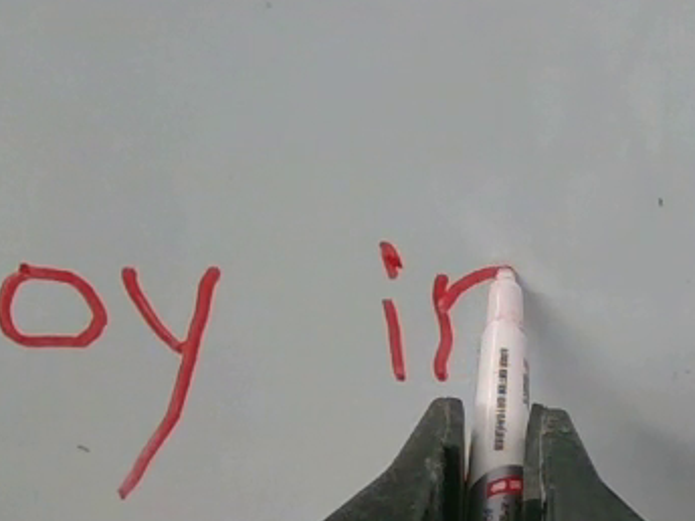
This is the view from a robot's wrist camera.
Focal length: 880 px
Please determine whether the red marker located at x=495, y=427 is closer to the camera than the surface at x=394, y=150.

yes

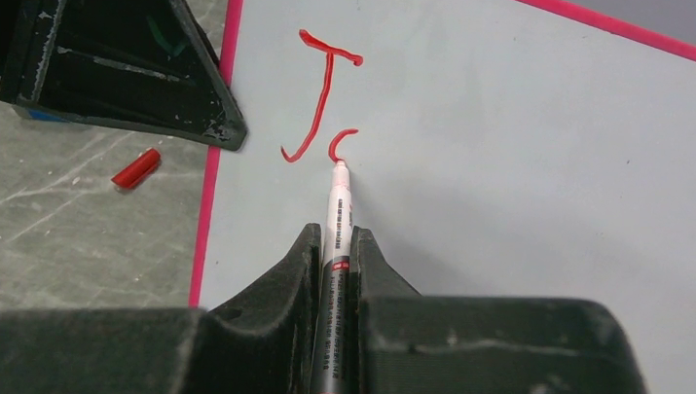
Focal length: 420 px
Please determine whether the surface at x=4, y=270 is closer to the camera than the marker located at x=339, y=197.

no

